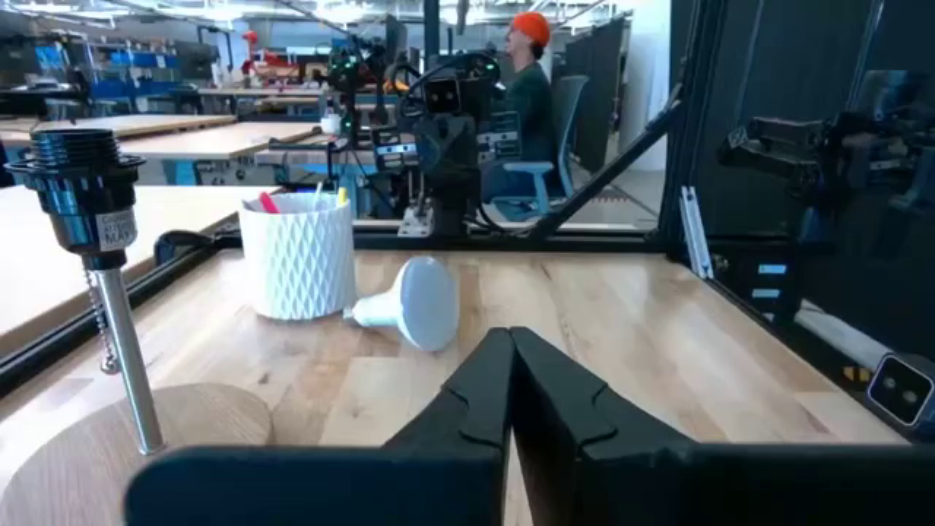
Q: Putting the black threaded socket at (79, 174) and the cup in a lunchbox without changing their sideways order in the image, on which side does the black threaded socket end up: right or left?
A: left
Q: Which direction should the cup be nudged, right or left, to bring it sideways toward the black threaded socket in the picture?
A: left
Q: Moving straight at a fixed speed, which of the black threaded socket or the cup would take the camera fewer seconds to touch?
A: the black threaded socket
Q: Which of the cup or the black threaded socket could a straight wire from the camera reach using the shorter length?
A: the black threaded socket
